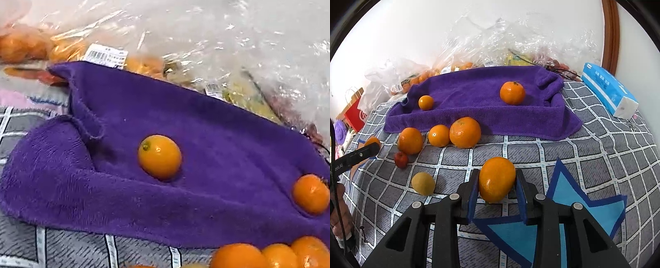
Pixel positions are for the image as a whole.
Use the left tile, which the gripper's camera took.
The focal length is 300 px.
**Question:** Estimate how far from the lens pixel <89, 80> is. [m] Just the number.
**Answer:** 0.315

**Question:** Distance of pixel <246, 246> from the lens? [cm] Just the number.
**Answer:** 16.4

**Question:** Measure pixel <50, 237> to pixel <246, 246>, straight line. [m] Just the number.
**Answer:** 0.115

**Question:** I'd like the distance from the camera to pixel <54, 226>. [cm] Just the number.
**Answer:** 15.9

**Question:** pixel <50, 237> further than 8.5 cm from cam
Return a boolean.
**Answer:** true

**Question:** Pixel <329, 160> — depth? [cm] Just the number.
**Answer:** 49.8

